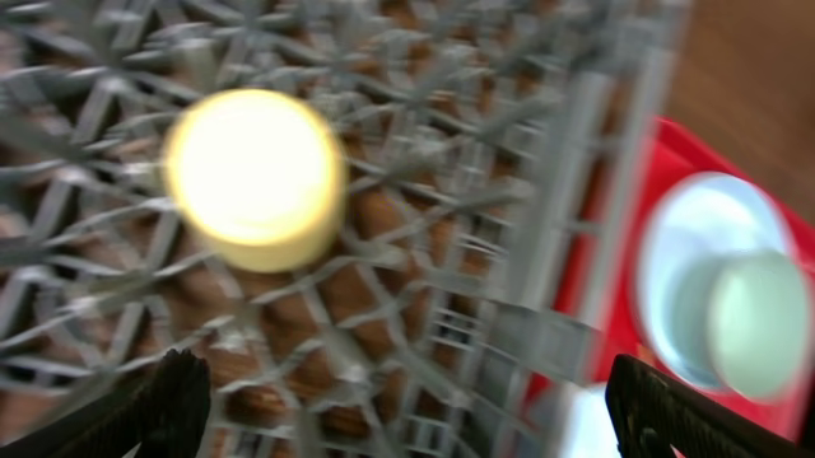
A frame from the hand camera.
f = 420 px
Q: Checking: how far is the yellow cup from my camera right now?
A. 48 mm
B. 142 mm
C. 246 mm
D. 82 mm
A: B
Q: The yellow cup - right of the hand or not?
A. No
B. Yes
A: A
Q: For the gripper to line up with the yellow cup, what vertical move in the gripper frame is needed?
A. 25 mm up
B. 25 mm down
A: A
